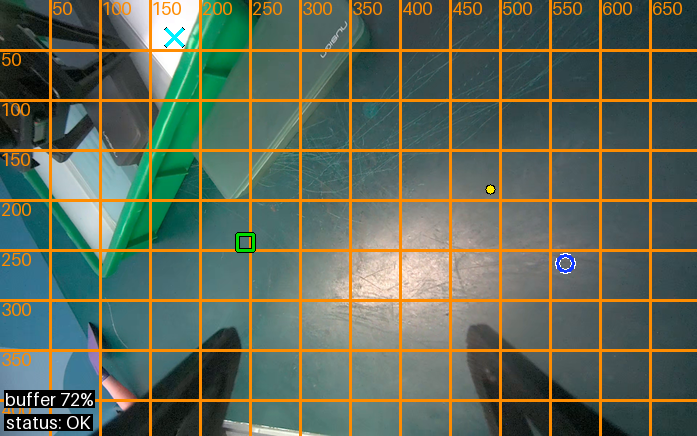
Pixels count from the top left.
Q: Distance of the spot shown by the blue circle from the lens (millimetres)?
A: 177mm.
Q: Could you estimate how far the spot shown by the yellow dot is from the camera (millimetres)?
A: 183mm.
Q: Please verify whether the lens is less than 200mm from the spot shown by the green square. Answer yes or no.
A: No.
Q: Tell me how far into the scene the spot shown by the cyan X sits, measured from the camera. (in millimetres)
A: 213mm.
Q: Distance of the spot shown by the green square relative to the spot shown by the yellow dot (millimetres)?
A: 257mm.
